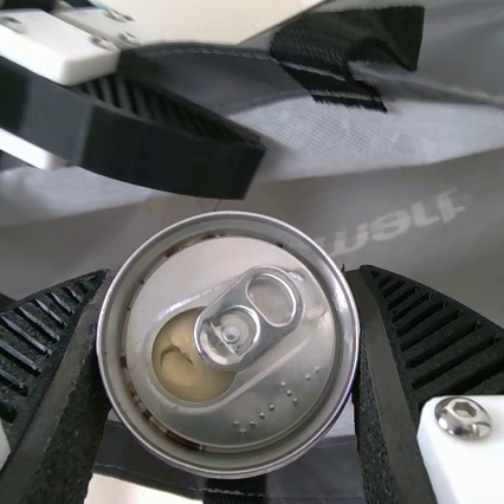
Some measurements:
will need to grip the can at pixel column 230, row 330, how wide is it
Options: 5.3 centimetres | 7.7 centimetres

5.3 centimetres

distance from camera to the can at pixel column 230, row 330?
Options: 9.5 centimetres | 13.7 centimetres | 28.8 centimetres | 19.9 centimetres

9.5 centimetres

